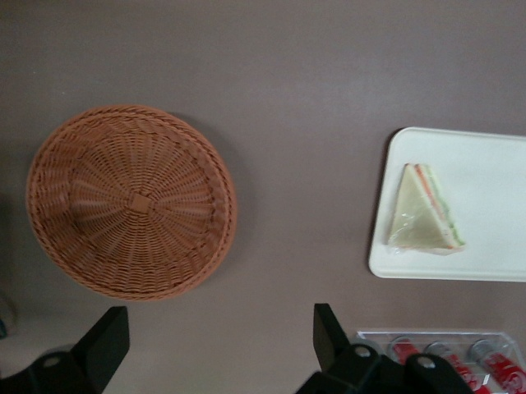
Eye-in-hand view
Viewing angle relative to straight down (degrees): 15
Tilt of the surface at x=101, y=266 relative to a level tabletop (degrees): 54
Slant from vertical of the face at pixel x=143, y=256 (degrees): 83
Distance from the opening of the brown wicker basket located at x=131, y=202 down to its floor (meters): 0.04
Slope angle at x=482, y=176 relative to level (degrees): 0
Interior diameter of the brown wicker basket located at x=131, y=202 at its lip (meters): 0.28
